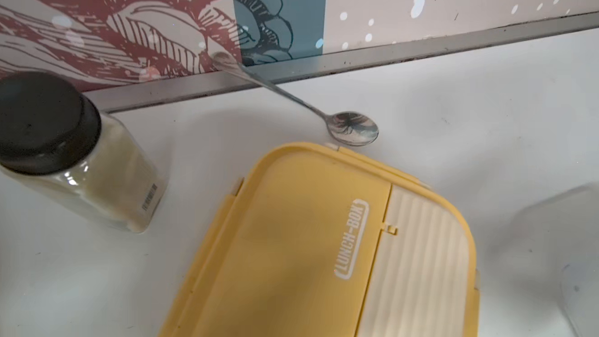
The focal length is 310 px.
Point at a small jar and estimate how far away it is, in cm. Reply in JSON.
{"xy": [66, 149], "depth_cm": 13.5}
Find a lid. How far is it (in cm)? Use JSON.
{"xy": [33, 121], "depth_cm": 12.9}
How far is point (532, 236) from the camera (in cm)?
29.5
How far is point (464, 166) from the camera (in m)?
0.30
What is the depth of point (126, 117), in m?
0.25
